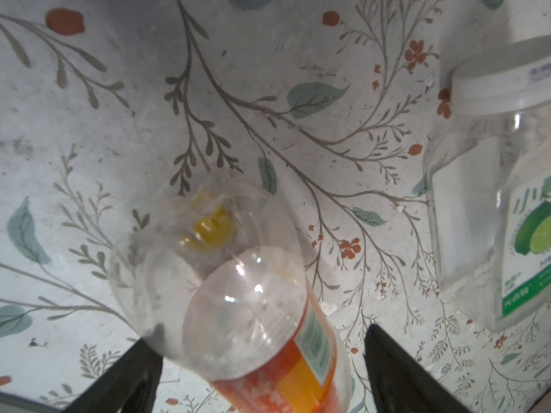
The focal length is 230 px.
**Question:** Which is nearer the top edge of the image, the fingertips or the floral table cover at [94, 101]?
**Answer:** The floral table cover at [94, 101]

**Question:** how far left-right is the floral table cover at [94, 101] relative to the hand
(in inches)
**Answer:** Left 2.5 inches

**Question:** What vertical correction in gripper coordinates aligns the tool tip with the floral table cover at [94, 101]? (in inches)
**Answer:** Up 3.2 inches

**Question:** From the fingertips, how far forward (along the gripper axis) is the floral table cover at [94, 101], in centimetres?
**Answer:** Approx. 3.5 centimetres

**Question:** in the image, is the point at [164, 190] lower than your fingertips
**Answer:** No

